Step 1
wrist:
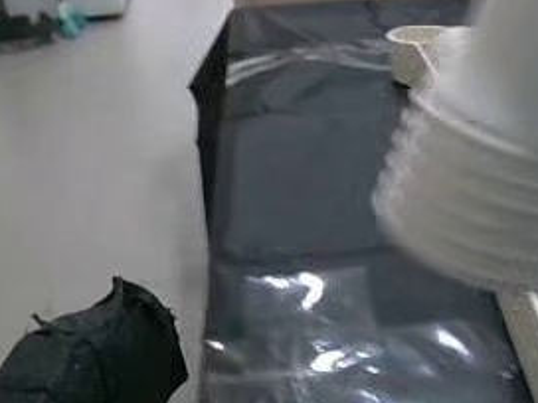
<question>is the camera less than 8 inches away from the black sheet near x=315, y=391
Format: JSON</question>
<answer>{"result": false}</answer>
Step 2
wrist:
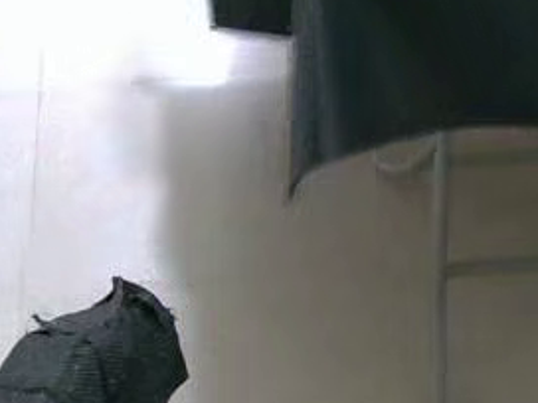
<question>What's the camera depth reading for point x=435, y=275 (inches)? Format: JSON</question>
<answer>{"result_in": 37.0}</answer>
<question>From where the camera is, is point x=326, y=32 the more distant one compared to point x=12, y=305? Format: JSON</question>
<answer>{"result": false}</answer>
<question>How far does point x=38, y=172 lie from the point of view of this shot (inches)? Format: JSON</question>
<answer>{"result_in": 53.4}</answer>
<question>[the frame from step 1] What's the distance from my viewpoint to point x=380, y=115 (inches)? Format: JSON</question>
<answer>{"result_in": 22.0}</answer>
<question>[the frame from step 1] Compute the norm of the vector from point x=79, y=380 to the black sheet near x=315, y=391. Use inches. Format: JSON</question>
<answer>{"result_in": 9.0}</answer>
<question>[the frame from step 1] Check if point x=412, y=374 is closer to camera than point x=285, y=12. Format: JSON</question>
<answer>{"result": true}</answer>
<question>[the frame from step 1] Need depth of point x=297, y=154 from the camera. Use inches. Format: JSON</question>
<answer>{"result_in": 19.9}</answer>
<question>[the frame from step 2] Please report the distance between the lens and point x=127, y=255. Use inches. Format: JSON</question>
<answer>{"result_in": 47.4}</answer>
